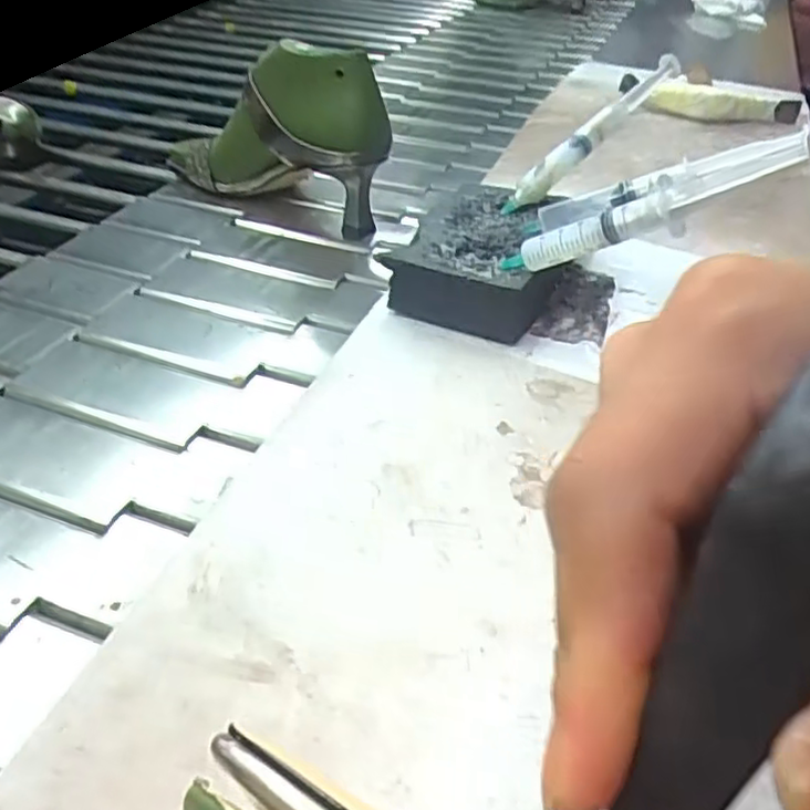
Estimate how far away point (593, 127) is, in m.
0.462
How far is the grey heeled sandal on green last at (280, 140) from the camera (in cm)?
63.0
